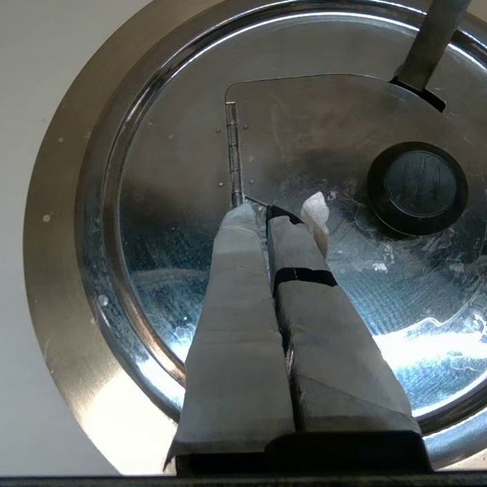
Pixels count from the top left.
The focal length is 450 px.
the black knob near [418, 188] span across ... 4.1 cm
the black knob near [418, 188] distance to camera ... 18.7 cm
